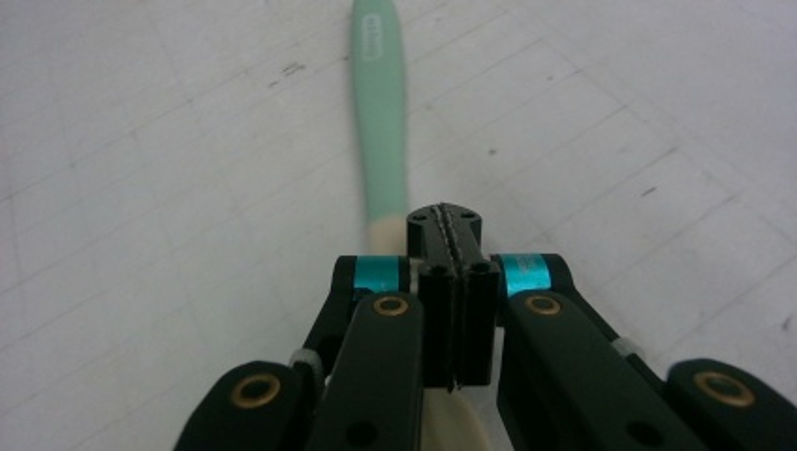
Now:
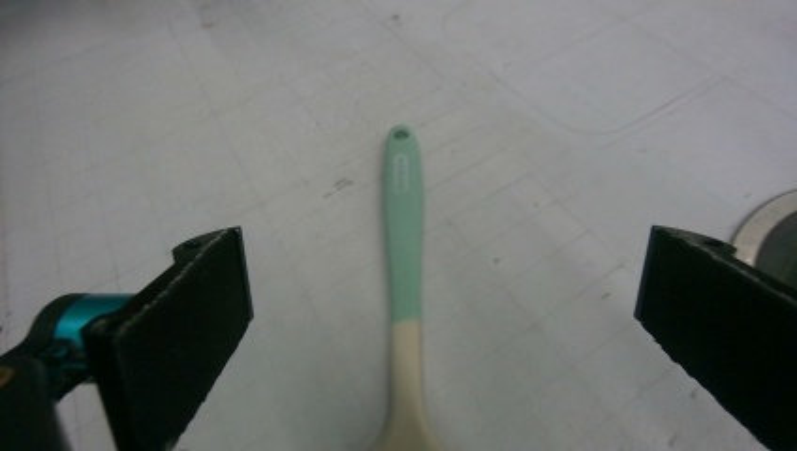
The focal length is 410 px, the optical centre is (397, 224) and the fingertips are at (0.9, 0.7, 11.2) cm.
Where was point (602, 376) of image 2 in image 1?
[644, 301]
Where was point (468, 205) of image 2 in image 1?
[456, 83]
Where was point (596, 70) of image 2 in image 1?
out of view
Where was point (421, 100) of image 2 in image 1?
out of view
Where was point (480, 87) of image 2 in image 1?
out of view
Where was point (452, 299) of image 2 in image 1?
[430, 203]
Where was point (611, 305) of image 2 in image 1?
[658, 203]
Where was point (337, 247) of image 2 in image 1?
[281, 145]
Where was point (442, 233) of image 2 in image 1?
[420, 120]
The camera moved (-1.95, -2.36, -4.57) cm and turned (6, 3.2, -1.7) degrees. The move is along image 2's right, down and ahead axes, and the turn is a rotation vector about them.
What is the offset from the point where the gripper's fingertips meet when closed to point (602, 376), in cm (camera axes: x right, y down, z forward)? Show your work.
Same point in image 1: (644, 301)
Lens distortion: small
Without the rotation = (644, 301) rotated by (-6, -3.2, 1.7) degrees = (617, 350)
Parallax in y = 350 - 376 = -26 px
Pixels from centre = 350 - 224 = 126 px
Depth = (focal length * move down - pixels from centre * move ahead) / parallax = (410 * (-2.36) - 126 * (-4.57)) / (-26) = (-967.6 - (-575.82)) / (-26) = -391.78 / (-26) = 15.1 cm
Right of the camera = (x - centre x) * depth / focal length = (602 - 397) * 15.1 / 410 = 7.5 cm
Down from the camera = (y - centre y) * depth / focal length = (376 - 224) * 15.1 / 410 = 5.6 cm
Offset = (right, down, depth) - fingertips = (7.5, 5.6, 15.1) - (0.9, 0.7, 11.2) = (6.6, 4.9, 3.9) cm
Is that point where the fingertips would close? no
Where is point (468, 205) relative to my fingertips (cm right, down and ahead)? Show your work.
Same point in image 1: (456, 83)
Lens distortion: small
Without the rotation = (456, 83) rotated by (-6, -3.2, 1.7) degrees = (435, 132)
Parallax in y = 132 - 205 = -73 px
Pixels from centre = 132 - 224 = -92 px
Depth = (focal length * move down - pixels from centre * move ahead) / parallax = (410 * (-2.36) - (-92) * (-4.57)) / (-73) = (-967.6 - 420.44) / (-73) = -1388.04 / (-73) = 19.0 cm
Right of the camera = (x - centre x) * depth / focal length = (468 - 397) * 19.0 / 410 = 3.3 cm
Down from the camera = (y - centre y) * depth / focal length = (205 - 224) * 19.0 / 410 = -0.9 cm
Offset = (right, down, depth) - fingertips = (3.3, -0.9, 19.0) - (0.9, 0.7, 11.2) = (2.4, -1.6, 7.8) cm
Is that point where the fingertips would close? no
